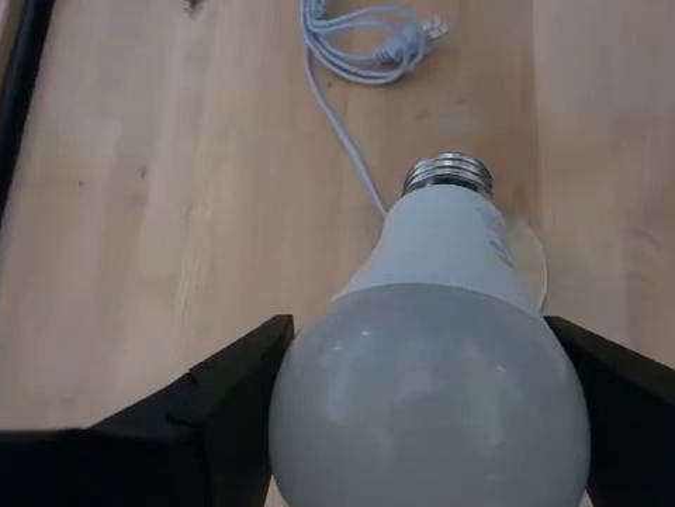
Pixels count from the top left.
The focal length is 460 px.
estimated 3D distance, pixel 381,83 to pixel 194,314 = 21 centimetres
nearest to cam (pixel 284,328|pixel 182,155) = pixel 284,328
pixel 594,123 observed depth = 26 centimetres
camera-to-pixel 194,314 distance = 34 centimetres
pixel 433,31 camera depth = 31 centimetres
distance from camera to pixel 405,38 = 31 centimetres
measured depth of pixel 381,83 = 32 centimetres
